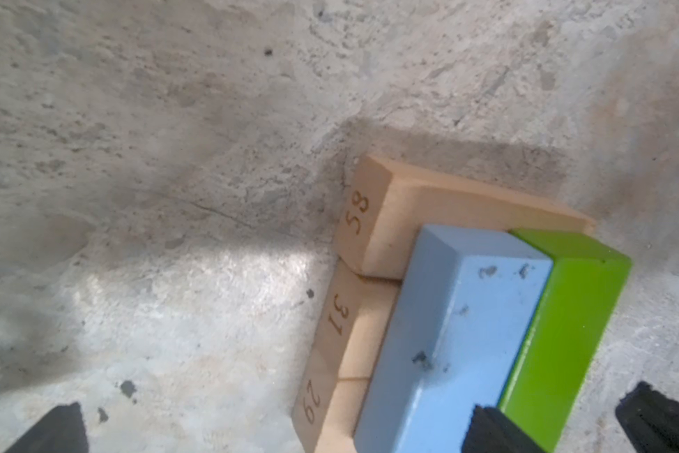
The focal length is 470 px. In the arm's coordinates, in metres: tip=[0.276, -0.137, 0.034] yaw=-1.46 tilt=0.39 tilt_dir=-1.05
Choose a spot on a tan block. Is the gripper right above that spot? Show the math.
Tan block: pixel (358, 302)
Going straight down, the gripper lands at: (231, 339)
Offset right in the image ≈ 0.027 m
Offset up in the image ≈ 0.012 m
Image right, in the arm's axes = (cos(yaw), sin(yaw)) = (cos(-1.46), sin(-1.46)) = (0.111, -0.994)
Image up, in the arm's axes = (-sin(yaw), cos(yaw)) = (0.994, 0.111)
Move = offset right · image right + offset up · image up = 0.027 · (0.111, -0.994) + 0.012 · (0.994, 0.111) = (0.015, -0.026) m
Target = tip + move = (0.276, -0.137) + (0.015, -0.026) = (0.291, -0.163) m
Distance to move = √(0.015² + (-0.026)²) = 0.030 m
Lined up (within 0.02 m)? 0.030 ≥ 0.02, so no
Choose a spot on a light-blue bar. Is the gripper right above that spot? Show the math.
Light-blue bar: pixel (475, 282)
Going straight down, the gripper lands at: (231, 339)
Offset right in the image ≈ 0.046 m
Offset up in the image ≈ 0.023 m
Image right, in the arm's axes = (cos(yaw), sin(yaw)) = (cos(-1.46), sin(-1.46)) = (0.111, -0.994)
Image up, in the arm's axes = (-sin(yaw), cos(yaw)) = (0.994, 0.111)
Move = offset right · image right + offset up · image up = 0.046 · (0.111, -0.994) + 0.023 · (0.994, 0.111) = (0.028, -0.043) m
Target = tip + move = (0.276, -0.137) + (0.028, -0.043) = (0.304, -0.180) m
Distance to move = √(0.028² + (-0.043)²) = 0.051 m
Lined up (within 0.02 m)? 0.051 ≥ 0.02, so no
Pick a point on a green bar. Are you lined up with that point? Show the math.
Green bar: pixel (590, 270)
Going straight down, the gripper lands at: (231, 339)
Offset right in the image ≈ 0.082 m
Offset up in the image ≈ 0.018 m
Image right, in the arm's axes = (cos(yaw), sin(yaw)) = (cos(-1.46), sin(-1.46)) = (0.111, -0.994)
Image up, in the arm's axes = (-sin(yaw), cos(yaw)) = (0.994, 0.111)
Move = offset right · image right + offset up · image up = 0.082 · (0.111, -0.994) + 0.018 · (0.994, 0.111) = (0.027, -0.080) m
Target = tip + move = (0.276, -0.137) + (0.027, -0.080) = (0.303, -0.217) m
Distance to move = √(0.027² + (-0.080)²) = 0.084 m
Lined up (within 0.02 m)? 0.084 ≥ 0.02, so no
